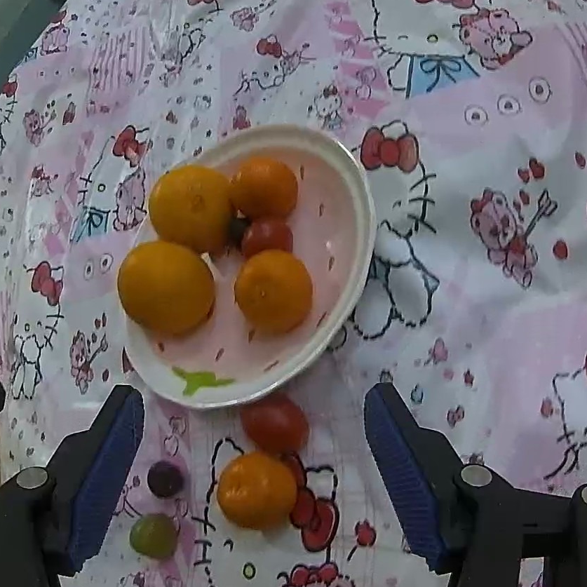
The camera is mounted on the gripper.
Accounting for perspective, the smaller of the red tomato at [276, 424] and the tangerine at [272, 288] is the red tomato.
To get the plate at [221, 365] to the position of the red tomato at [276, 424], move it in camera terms 3 centimeters right, 2 centimeters down and 5 centimeters back.
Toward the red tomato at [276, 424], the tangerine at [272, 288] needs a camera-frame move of 0 centimeters right, 7 centimeters down and 2 centimeters back.
